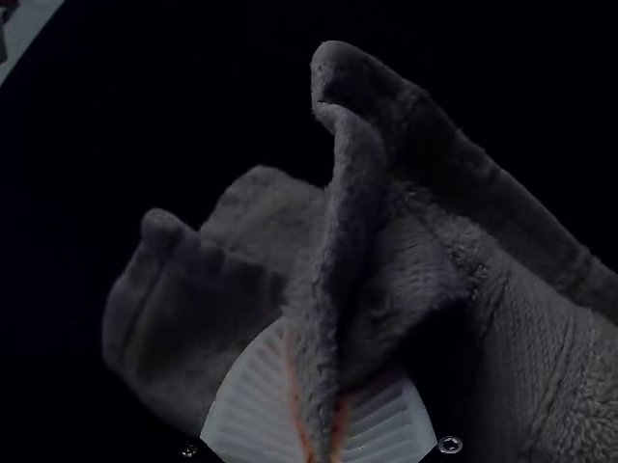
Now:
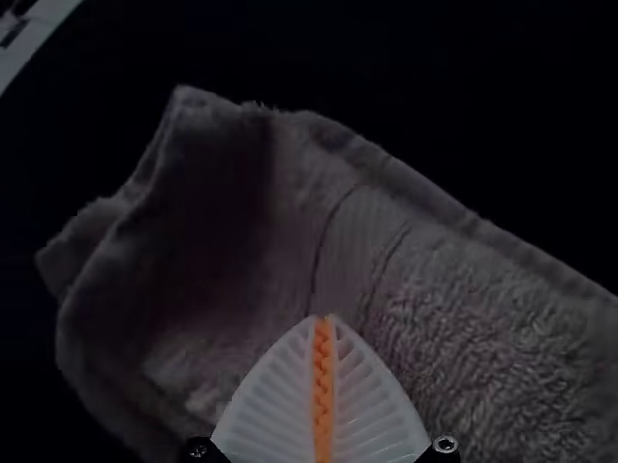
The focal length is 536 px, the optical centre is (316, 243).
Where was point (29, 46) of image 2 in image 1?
[27, 31]
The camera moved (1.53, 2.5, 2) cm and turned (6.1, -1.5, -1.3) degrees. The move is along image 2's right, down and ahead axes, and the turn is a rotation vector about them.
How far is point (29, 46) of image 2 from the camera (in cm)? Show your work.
In image 1: (27, 31)
Lens distortion: too large to triangulate
Estimated depth ≈ 43.1 cm
